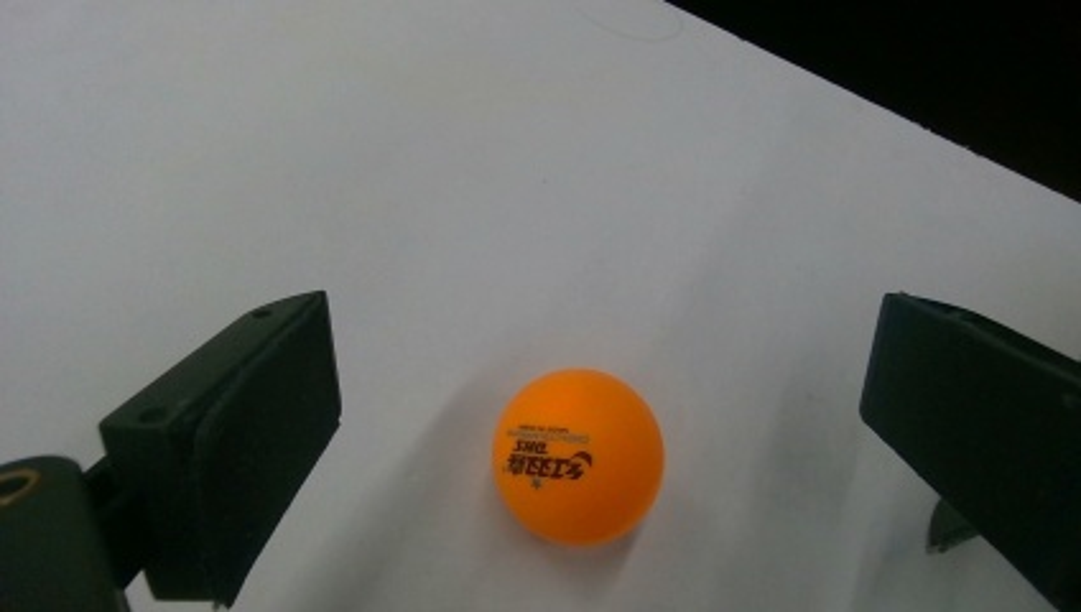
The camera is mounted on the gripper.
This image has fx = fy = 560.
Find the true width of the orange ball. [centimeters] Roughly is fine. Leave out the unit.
4
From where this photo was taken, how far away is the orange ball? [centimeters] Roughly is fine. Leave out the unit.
11
